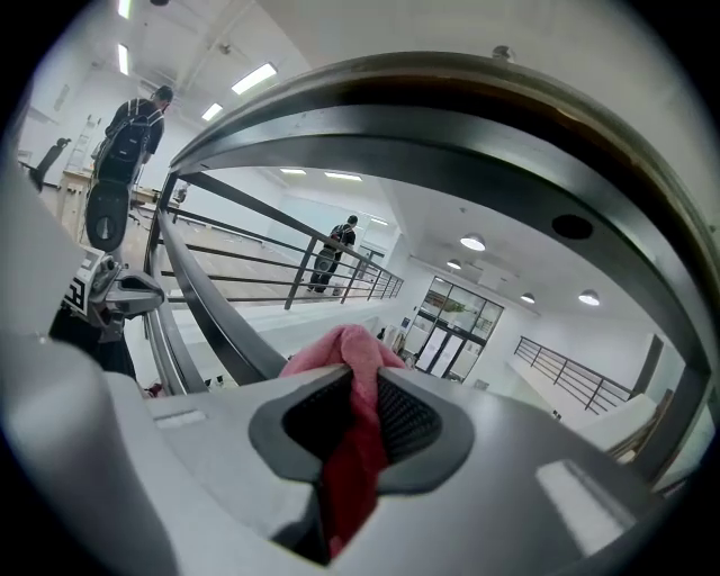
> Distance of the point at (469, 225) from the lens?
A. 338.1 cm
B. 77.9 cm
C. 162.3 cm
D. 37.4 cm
A
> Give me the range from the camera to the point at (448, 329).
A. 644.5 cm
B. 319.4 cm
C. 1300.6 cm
A
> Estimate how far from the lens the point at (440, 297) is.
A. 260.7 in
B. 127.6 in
A
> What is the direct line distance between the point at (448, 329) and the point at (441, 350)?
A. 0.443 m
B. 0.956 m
B
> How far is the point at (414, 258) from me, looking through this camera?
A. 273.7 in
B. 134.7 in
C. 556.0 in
A
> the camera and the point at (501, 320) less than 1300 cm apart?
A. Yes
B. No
A
